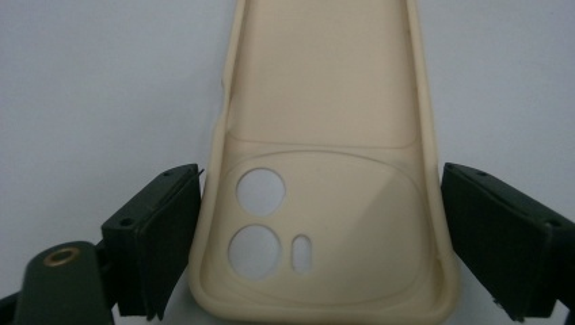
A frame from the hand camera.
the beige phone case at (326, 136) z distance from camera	10 cm
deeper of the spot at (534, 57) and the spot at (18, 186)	the spot at (534, 57)
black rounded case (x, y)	not in this picture
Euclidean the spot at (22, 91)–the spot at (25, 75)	1 cm
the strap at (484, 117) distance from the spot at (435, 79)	no strap visible
